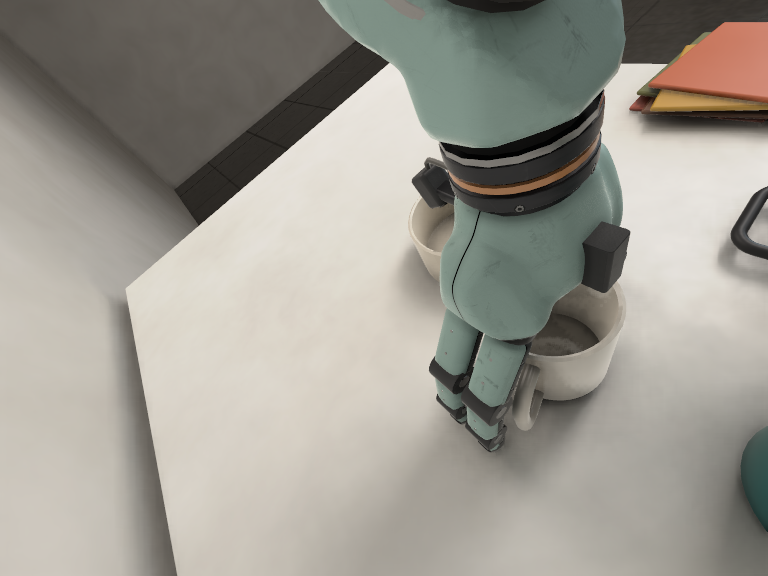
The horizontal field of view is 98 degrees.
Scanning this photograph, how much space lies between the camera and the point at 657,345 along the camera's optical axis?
0.273m

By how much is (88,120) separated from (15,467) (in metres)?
3.541

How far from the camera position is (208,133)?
381.2 cm

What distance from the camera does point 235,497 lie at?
0.346 metres

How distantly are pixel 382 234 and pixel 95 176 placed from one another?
1.635 m

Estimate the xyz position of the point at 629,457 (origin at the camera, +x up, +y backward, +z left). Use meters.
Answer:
(-0.122, -0.241, -0.177)

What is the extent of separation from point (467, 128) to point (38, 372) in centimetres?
58.7

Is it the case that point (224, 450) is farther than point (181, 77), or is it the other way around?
point (181, 77)

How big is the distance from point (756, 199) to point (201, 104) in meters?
4.526

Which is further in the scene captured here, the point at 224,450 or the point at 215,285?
the point at 215,285

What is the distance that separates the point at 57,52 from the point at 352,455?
14.403ft

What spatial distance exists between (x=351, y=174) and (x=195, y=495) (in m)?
0.529

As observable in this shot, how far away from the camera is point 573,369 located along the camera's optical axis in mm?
220

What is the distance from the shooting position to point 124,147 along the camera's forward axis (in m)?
3.268

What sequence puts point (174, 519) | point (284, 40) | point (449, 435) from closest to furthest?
point (449, 435) → point (174, 519) → point (284, 40)

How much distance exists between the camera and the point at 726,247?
0.293 metres

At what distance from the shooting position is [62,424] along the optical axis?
0.393 m

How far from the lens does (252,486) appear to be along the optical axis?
34.6 cm

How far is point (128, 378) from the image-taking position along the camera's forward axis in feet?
1.820

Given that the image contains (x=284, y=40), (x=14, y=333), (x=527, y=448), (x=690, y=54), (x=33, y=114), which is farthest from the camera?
(x=284, y=40)

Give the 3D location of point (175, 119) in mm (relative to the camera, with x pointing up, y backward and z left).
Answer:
(1810, -3577, 2240)

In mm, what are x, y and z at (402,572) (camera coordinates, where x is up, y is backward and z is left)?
(-218, -256, -14)

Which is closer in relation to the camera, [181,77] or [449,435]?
[449,435]
